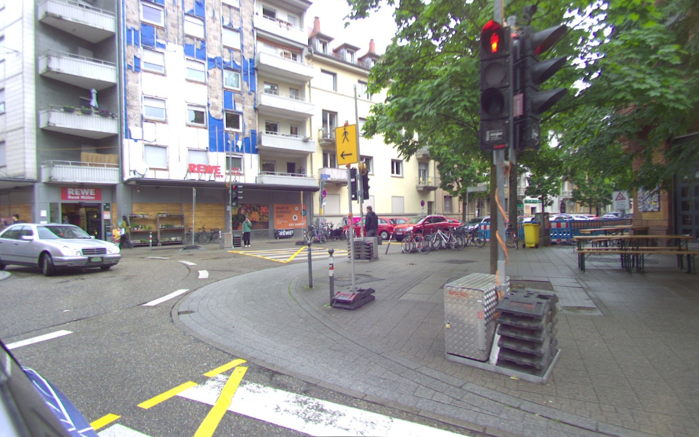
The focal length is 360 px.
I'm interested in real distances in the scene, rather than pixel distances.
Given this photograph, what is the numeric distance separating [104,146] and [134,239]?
223 inches

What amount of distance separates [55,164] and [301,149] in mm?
14450

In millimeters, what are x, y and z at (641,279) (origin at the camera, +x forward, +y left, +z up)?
(7331, -5997, -1220)

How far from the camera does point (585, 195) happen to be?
55.6 meters

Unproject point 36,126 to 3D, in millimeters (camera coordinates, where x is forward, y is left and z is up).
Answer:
(18854, 15947, 4564)

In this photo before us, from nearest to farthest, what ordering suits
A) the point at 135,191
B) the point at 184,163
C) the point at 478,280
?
the point at 478,280, the point at 135,191, the point at 184,163

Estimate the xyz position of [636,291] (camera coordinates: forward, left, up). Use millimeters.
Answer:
(6300, -5078, -1256)

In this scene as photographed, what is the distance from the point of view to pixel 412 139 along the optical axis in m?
7.59

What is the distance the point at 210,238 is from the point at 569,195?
58.8 metres

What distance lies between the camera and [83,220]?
22.4 m

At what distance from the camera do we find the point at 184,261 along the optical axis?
13717 millimetres

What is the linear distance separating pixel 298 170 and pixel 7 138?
56.5ft

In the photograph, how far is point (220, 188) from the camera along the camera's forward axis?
867 inches

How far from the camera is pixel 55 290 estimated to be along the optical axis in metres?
8.08

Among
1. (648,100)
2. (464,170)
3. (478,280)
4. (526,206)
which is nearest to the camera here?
(648,100)

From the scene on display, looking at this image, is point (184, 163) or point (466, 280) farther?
point (184, 163)

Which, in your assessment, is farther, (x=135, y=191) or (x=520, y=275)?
(x=135, y=191)

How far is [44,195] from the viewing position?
1896cm

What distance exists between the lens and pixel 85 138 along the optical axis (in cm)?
2079

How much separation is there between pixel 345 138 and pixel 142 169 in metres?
18.7

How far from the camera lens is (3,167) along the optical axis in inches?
755

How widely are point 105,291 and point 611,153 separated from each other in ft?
128

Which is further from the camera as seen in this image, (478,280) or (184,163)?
(184,163)
